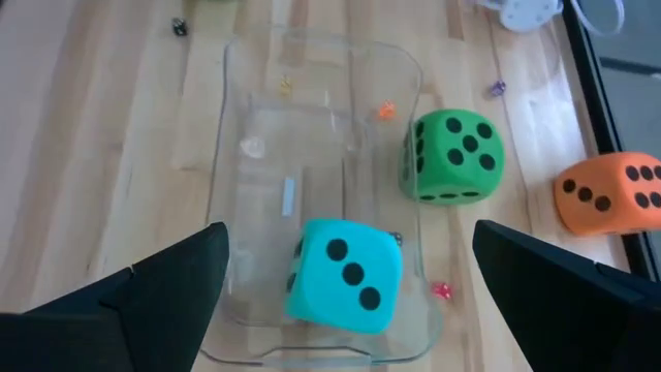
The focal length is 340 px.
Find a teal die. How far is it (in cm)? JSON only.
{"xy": [345, 278], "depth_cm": 25.0}
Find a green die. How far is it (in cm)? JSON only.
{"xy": [452, 153], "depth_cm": 30.9}
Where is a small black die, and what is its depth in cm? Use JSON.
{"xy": [180, 27], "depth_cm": 36.9}
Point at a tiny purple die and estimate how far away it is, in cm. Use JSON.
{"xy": [499, 86], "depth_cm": 44.0}
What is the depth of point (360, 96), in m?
0.402
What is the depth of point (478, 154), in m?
0.315
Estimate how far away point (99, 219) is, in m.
0.304
